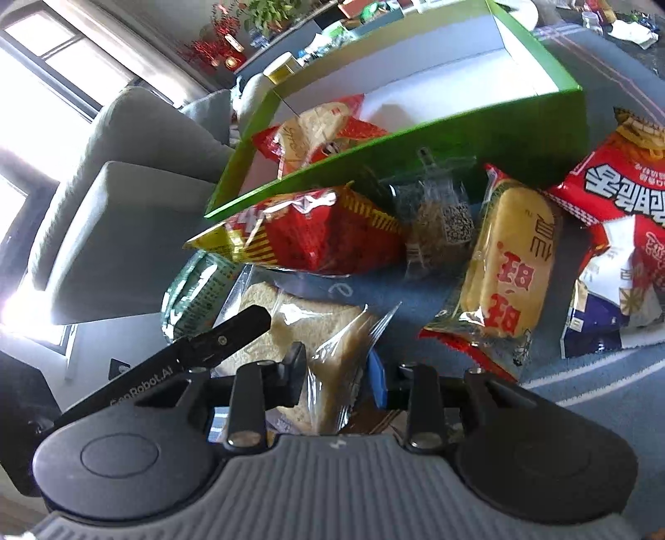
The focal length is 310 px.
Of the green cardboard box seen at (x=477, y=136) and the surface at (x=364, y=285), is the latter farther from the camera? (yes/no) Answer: yes
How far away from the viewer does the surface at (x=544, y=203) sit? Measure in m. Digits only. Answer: 0.116
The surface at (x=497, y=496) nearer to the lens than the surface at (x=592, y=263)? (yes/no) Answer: yes
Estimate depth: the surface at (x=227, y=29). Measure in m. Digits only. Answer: 1.364
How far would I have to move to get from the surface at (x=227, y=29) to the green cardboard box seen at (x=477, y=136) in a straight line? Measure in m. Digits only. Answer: 2.060
